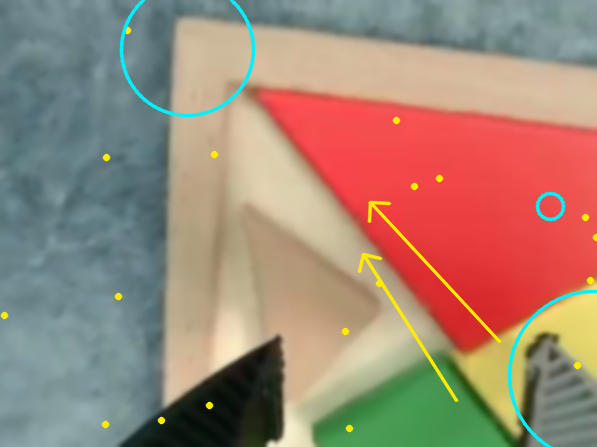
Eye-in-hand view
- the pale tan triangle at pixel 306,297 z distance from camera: 5.2 inches
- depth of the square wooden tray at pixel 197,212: 4.8 inches
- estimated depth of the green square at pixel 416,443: 5.4 inches
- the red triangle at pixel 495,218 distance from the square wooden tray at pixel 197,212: 2.2 inches
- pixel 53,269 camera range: 5.4 inches
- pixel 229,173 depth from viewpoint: 4.9 inches
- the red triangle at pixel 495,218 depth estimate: 4.6 inches
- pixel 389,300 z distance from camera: 5.2 inches
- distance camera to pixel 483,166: 4.5 inches
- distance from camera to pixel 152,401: 5.9 inches
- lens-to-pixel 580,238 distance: 4.7 inches
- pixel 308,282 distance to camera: 5.1 inches
